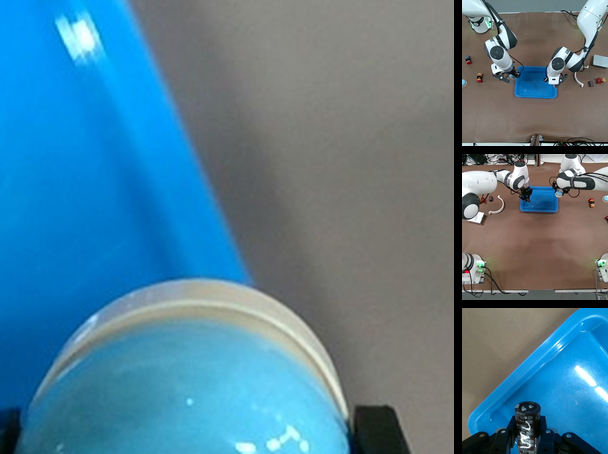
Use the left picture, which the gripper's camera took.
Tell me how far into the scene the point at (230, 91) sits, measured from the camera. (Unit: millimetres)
roughly 272 millimetres

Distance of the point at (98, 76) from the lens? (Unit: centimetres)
roughly 24.3 centimetres

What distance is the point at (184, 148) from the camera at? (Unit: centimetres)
roughly 24.7 centimetres

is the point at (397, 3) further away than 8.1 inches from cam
yep

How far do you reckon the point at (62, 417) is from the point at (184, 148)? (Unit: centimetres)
roughly 12.5 centimetres

